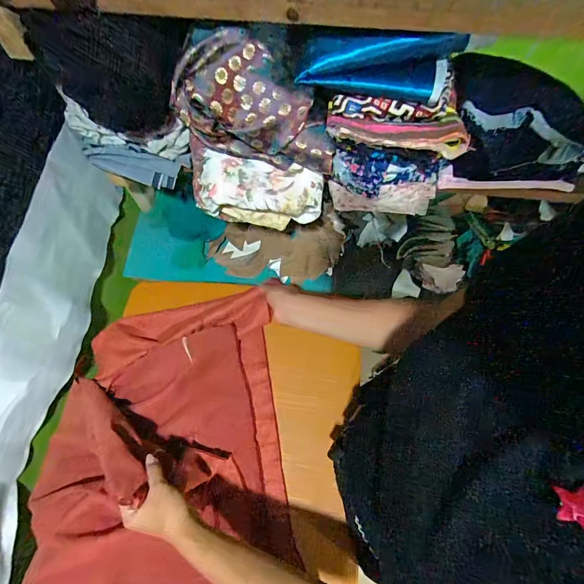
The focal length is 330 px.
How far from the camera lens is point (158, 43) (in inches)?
17.15

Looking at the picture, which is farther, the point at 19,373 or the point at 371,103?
the point at 19,373

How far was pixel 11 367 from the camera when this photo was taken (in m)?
0.56

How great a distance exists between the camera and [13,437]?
0.58 meters

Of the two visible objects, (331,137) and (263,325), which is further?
(263,325)

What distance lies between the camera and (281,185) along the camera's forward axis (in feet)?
1.72

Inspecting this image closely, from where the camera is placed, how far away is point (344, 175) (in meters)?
0.55

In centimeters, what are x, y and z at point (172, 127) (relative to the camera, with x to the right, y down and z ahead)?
(-18.8, -25.4, 53.0)

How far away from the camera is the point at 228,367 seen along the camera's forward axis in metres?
0.58

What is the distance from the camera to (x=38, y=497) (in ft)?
1.64

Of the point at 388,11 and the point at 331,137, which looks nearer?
the point at 388,11

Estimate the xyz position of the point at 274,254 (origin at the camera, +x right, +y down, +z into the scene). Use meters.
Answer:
(-0.045, -0.088, 0.829)

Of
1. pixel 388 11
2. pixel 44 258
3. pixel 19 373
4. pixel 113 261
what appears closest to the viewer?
pixel 388 11

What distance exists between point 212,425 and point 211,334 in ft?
0.52

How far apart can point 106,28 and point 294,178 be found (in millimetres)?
293

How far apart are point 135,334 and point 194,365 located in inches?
5.52

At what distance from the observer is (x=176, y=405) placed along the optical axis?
0.54 m

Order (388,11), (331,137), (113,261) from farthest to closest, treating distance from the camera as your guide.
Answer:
1. (113,261)
2. (331,137)
3. (388,11)

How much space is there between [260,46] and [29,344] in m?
0.62

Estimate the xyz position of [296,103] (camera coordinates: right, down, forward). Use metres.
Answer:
(0.004, -0.241, 0.450)

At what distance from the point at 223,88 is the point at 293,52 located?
0.10m

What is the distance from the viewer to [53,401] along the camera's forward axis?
65.0 centimetres

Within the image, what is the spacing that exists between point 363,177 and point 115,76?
0.38 metres
